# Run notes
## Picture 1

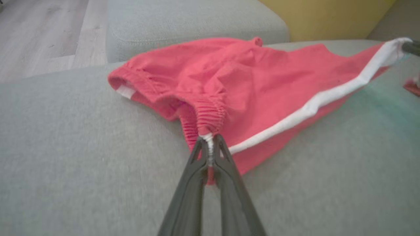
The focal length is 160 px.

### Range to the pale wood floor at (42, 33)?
38.9 inches.

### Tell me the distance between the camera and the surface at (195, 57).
9.4 inches.

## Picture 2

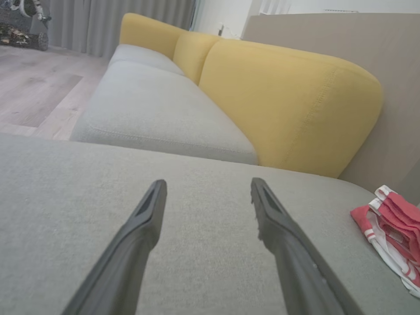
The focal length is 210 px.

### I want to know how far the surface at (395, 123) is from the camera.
27.0 inches.

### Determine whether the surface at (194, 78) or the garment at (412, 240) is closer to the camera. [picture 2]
The garment at (412, 240).

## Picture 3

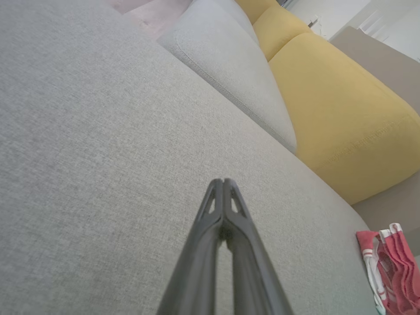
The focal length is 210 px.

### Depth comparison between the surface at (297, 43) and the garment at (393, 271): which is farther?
The surface at (297, 43).

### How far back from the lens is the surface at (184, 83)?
13.4 inches.

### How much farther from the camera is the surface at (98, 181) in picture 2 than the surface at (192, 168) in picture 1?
8.5 inches.

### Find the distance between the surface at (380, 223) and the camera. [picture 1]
5.2 inches.

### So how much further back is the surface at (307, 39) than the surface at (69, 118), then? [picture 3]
42.7 inches.

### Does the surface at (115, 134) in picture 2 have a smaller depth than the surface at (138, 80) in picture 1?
No.

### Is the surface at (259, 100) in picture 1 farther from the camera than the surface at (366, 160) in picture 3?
No.

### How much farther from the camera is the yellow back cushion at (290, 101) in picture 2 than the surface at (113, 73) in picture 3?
17.4 inches.

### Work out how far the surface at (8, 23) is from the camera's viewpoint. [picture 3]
7.7 inches.

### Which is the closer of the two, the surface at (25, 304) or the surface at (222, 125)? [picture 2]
The surface at (25, 304).

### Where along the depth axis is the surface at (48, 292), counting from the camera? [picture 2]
6.3 inches.

